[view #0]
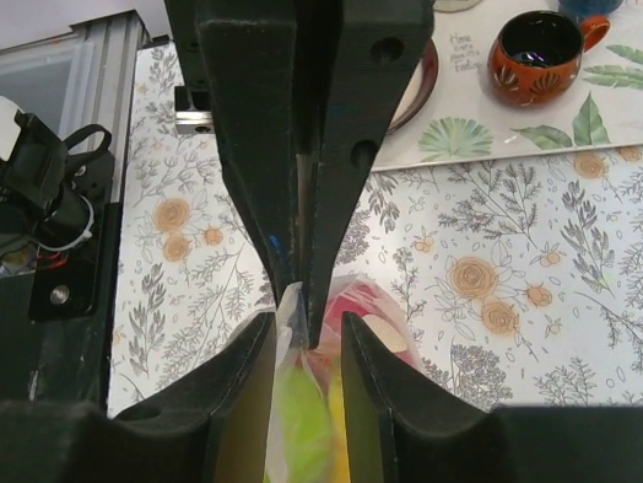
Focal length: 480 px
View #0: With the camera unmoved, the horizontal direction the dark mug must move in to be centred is left.
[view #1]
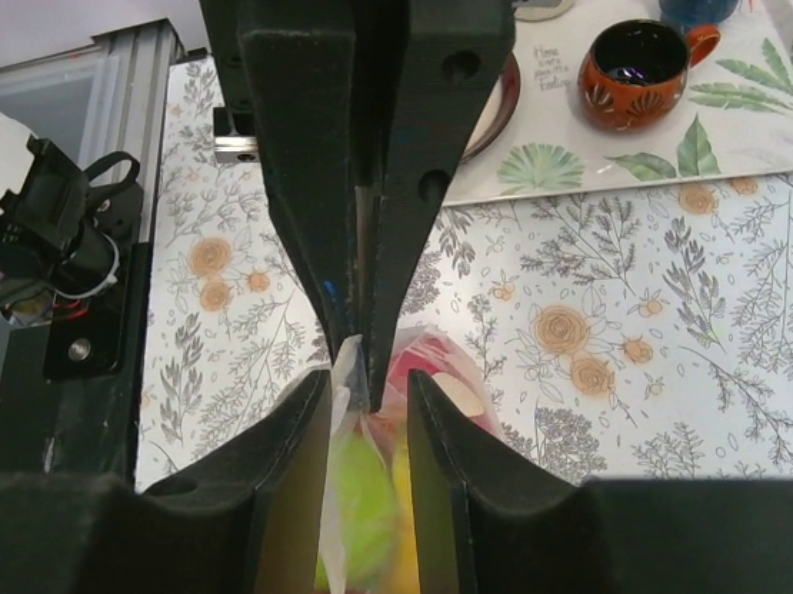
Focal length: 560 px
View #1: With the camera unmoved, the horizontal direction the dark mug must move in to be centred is left.
